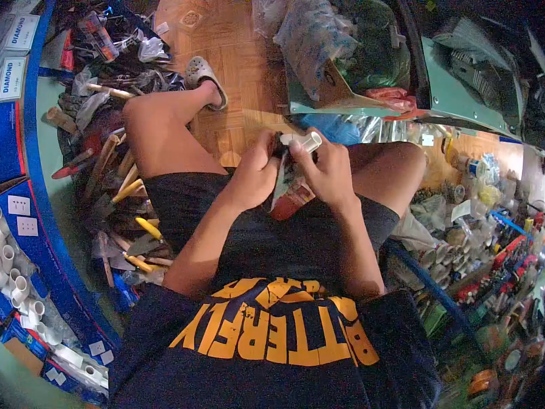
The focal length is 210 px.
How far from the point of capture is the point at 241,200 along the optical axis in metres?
0.284

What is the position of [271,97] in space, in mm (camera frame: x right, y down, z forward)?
(-1, -452, 811)

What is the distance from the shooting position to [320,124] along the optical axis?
0.799 meters

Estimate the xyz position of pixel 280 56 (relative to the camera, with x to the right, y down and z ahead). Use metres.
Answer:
(0.044, -0.639, 0.747)

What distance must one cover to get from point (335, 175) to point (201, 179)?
23.9cm

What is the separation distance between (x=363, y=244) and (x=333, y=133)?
23.14 inches

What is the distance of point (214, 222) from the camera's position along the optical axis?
0.956 feet

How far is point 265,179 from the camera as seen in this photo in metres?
0.284

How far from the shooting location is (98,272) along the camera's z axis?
0.597 metres

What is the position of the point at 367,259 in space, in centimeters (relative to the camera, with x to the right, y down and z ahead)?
(17.5, 9.9, 34.9)

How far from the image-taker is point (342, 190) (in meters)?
0.295

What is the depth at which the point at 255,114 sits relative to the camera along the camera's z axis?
0.841m

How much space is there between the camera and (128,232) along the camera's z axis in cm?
69.0

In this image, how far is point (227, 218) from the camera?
30.1 cm

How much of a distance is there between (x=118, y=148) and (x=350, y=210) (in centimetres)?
76.7
